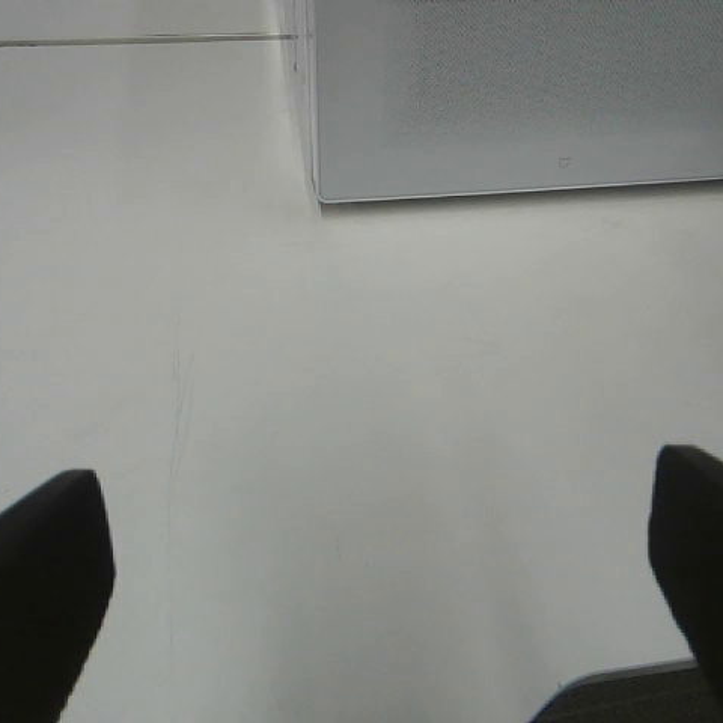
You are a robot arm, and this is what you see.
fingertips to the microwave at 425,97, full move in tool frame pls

31 millimeters right, 42 millimeters up and 387 millimeters forward in the gripper frame.

